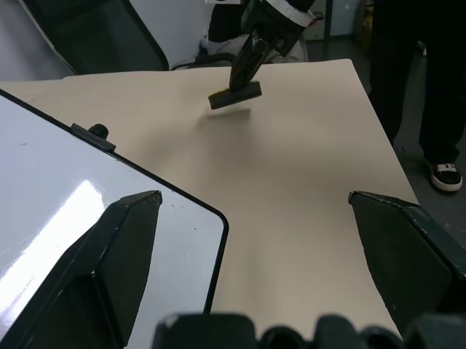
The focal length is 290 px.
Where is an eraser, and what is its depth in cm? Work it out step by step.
Position in the image: (234, 95)
Edge pixels: (210, 102), (260, 87)
Size in pixels = sqrt((260 - 210)^2 + (102 - 87)^2) = 52 px
Physical size: about 7.2 cm
Distance = focal length * physical size / size in pixels = 290 * 7.2 / 52 = 40.2 cm
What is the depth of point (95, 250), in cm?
6.2
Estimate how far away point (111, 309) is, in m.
0.063
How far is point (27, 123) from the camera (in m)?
0.203
